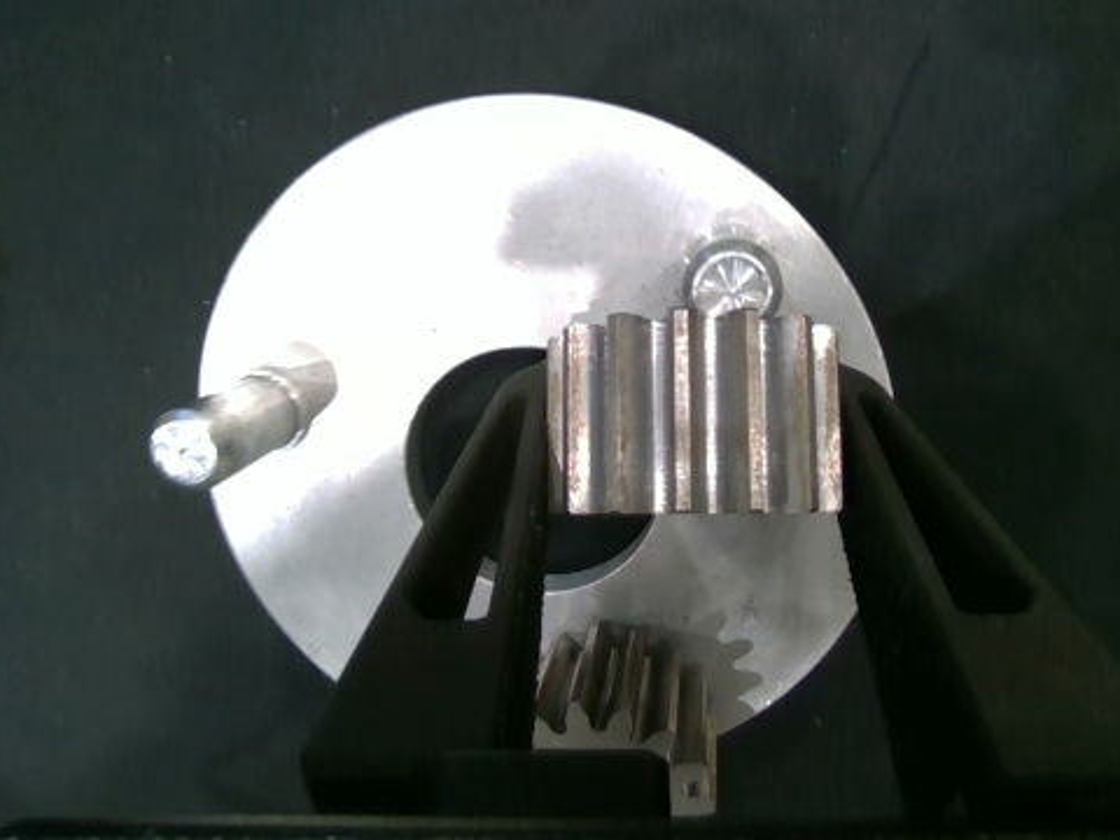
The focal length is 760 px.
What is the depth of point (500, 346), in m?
0.141
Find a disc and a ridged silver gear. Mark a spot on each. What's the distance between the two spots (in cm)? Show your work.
Disc: pixel (514, 213), depth ≈ 13.4 cm
Ridged silver gear: pixel (689, 395), depth ≈ 10.1 cm
Gap across the image ≈ 4.3 cm
Depth gap = 13.4 − 10.1 = 3.3 cm
Distance = √(gap across the image² + depth gap²) = √(4.3² + 3.3²) = 5.4 cm
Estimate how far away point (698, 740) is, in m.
0.140
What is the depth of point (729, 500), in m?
0.100
